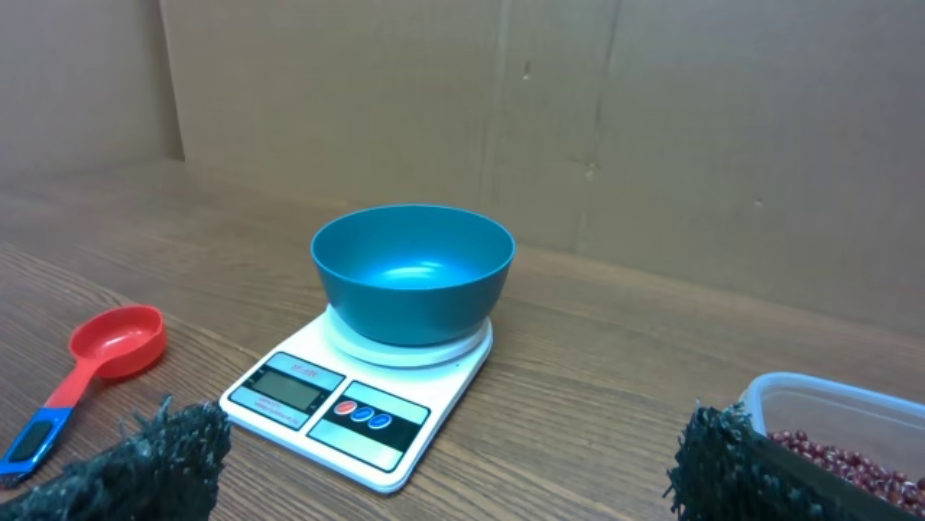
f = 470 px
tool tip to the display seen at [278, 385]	290 millimeters
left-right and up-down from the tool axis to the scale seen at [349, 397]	left 80 millimeters and down 160 millimeters
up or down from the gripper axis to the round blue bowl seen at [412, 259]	down
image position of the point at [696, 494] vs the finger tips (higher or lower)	lower
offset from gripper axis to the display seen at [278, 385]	left 135 millimeters and down 158 millimeters
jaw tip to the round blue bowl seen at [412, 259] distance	378 millimeters
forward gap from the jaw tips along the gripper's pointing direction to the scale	193 millimeters
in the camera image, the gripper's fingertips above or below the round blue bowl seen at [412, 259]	below
